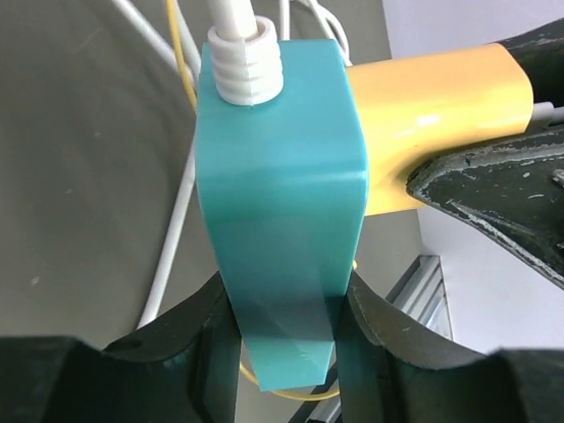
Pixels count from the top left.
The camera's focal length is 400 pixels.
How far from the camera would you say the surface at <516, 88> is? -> Approx. 9 cm.
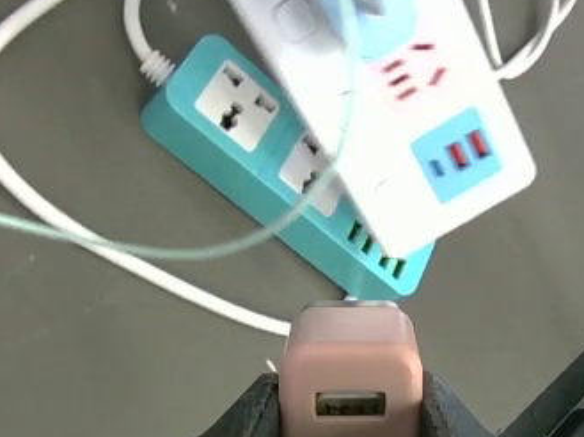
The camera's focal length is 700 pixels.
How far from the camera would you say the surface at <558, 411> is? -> Approx. 46 cm.
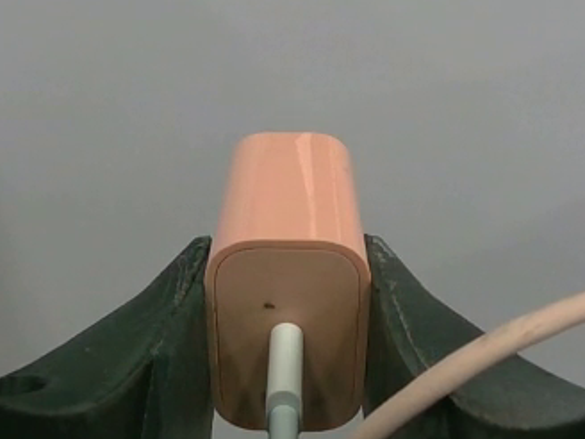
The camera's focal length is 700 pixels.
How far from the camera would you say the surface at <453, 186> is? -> Approx. 67 cm.
